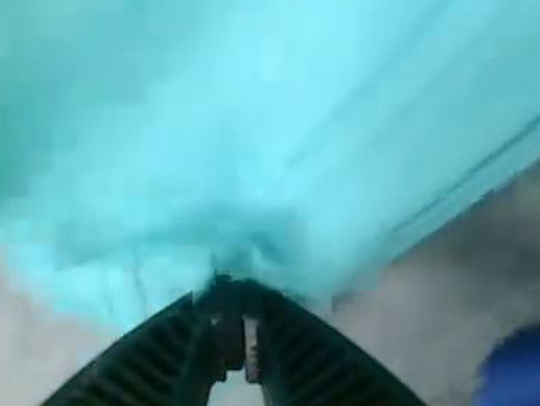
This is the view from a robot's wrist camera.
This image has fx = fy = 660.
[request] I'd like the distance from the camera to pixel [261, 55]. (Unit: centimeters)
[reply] about 11.7 centimeters
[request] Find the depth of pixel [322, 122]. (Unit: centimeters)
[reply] about 12.2 centimeters
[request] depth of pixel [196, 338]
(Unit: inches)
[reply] about 4.5 inches
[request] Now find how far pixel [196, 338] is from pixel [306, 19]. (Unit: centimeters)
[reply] about 5.7 centimeters
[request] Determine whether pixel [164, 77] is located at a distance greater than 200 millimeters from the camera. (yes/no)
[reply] no
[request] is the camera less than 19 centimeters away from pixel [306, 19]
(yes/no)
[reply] yes
